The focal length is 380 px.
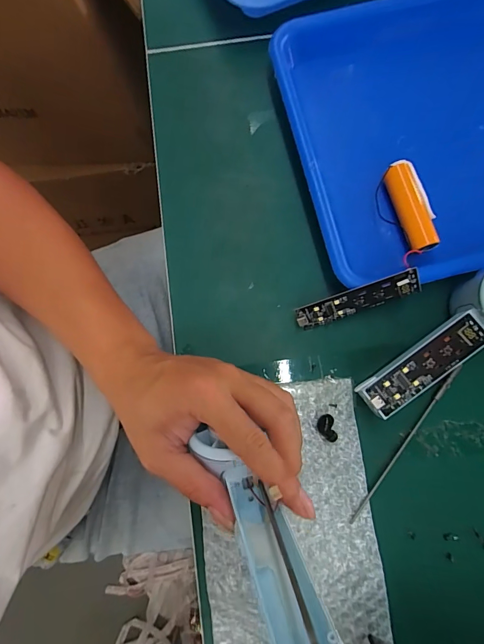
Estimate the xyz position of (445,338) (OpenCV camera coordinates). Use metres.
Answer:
(0.143, 0.012, 0.266)

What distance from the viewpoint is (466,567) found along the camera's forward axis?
0.271 metres

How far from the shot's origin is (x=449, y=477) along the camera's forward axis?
0.926 ft

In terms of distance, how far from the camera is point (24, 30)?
38.5cm

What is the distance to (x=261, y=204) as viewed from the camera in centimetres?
32.7

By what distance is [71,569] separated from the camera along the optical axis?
38.15 inches

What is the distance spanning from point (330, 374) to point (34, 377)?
23.8 centimetres

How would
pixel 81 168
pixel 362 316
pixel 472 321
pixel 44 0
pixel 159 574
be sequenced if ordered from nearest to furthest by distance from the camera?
1. pixel 472 321
2. pixel 362 316
3. pixel 44 0
4. pixel 81 168
5. pixel 159 574

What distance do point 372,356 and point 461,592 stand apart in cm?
17.5

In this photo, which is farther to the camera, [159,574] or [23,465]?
[159,574]

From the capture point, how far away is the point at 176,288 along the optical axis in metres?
0.317

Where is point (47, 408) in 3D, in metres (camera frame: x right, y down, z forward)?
(-0.156, 0.070, 0.303)

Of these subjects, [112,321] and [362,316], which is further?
[362,316]

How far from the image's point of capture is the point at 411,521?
278mm

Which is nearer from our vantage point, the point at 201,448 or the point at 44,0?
the point at 201,448

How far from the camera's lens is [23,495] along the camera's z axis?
0.275 m

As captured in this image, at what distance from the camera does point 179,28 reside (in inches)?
14.67

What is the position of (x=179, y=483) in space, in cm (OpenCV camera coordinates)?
(-3.6, 9.4, 21.9)

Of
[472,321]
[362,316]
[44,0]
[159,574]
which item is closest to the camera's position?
[472,321]

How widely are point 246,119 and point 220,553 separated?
357mm

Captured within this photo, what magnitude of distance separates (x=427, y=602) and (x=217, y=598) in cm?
14.7

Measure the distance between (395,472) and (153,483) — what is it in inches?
10.50

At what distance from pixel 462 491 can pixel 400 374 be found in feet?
0.344
